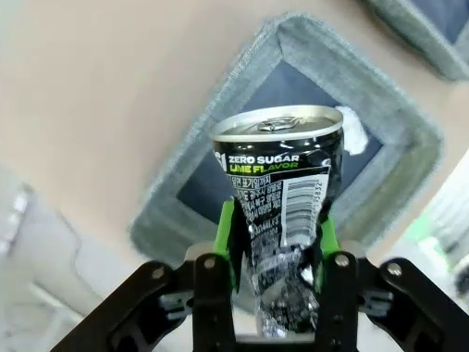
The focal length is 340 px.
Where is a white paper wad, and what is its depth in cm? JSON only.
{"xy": [354, 131], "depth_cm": 35.1}
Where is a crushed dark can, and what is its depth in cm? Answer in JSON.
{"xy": [280, 214], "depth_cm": 11.5}
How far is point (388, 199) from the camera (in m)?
0.353
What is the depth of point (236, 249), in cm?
12.4
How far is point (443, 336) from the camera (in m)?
0.068
